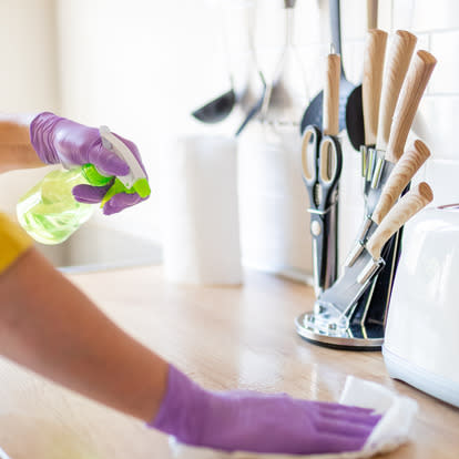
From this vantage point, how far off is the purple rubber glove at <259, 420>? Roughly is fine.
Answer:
Estimated at 98 cm.
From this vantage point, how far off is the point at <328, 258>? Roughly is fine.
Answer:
Estimated at 141 cm.
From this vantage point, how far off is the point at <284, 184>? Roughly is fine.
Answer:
Estimated at 168 cm.
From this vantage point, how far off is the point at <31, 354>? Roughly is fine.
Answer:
Estimated at 90 cm.
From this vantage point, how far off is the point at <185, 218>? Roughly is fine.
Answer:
Estimated at 163 cm.
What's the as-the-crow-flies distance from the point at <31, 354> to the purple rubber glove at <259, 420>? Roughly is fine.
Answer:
Estimated: 21 cm.
